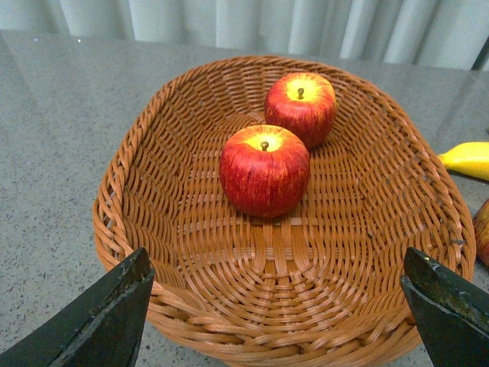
Input: How far should the end effector advance along its axis to be level with the apple at column 263, row 162? Tell me briefly.
Output: Approximately 11.6 centimetres.
Input: Do we move right or left to line up with the brown wicker basket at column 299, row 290? Tell me briefly.
Output: The brown wicker basket? right.
Input: How far forward along the gripper's axis does the brown wicker basket sit relative to the gripper's fingertips? Tell me briefly.
Output: Estimated 6.6 centimetres.
